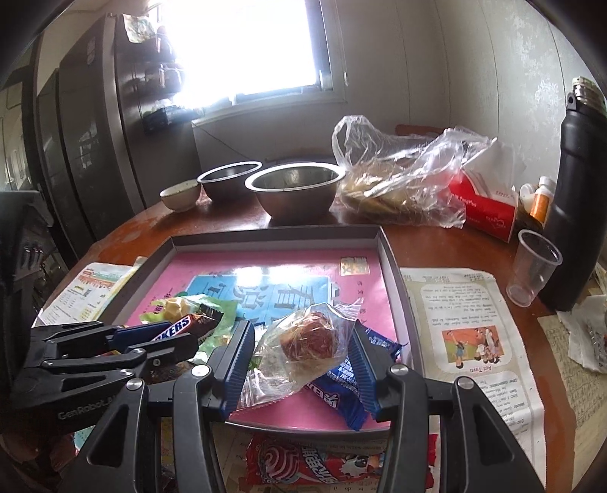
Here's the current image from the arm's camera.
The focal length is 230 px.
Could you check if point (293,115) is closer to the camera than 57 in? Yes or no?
Yes
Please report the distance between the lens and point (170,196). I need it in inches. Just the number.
18.4
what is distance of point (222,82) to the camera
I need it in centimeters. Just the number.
103.8
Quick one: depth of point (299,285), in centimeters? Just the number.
24.4
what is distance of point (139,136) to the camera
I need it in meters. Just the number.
0.734
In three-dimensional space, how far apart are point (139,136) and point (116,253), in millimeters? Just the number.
724
